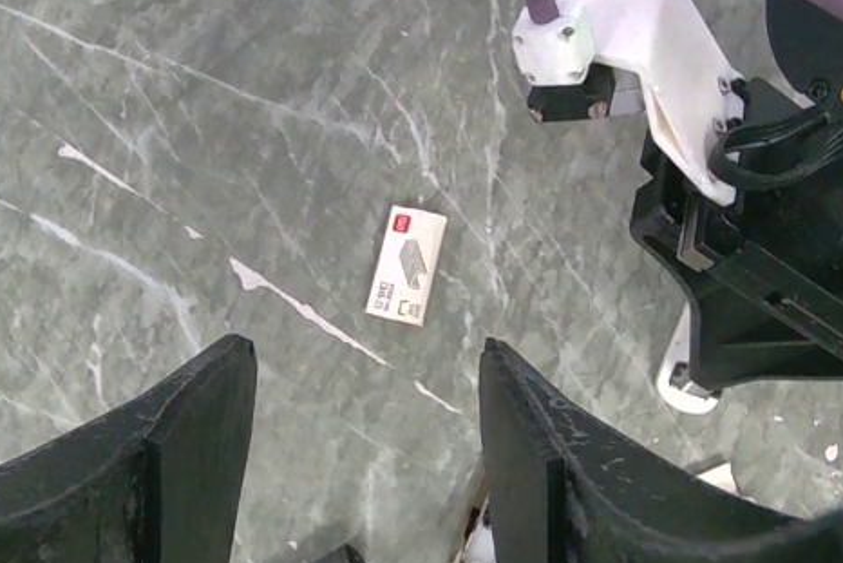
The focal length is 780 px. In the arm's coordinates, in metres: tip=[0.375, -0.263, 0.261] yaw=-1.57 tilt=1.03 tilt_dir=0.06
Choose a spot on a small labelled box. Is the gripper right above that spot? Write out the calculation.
Small labelled box: pixel (416, 229)
Spot straight below the gripper: (435, 362)
Error right in the picture ≈ -0.008 m
Error up in the picture ≈ 0.063 m
Picture right, in the arm's axes = (cos(yaw), sin(yaw)) = (cos(-1.57), sin(-1.57)) = (0.001, -1.000)
Picture up, in the arm's axes = (-sin(yaw), cos(yaw)) = (1.000, 0.001)
Move = error right × picture right + error up × picture up = -0.008 × (0.001, -1.000) + 0.063 × (1.000, 0.001) = (0.063, 0.008) m
Target = tip + move = (0.375, -0.263) + (0.063, 0.008) = (0.438, -0.255) m
Length of the move = √(0.063² + 0.008²) = 0.064 m
Lined up (within 0.02 m)? 0.064 ≥ 0.02, so no
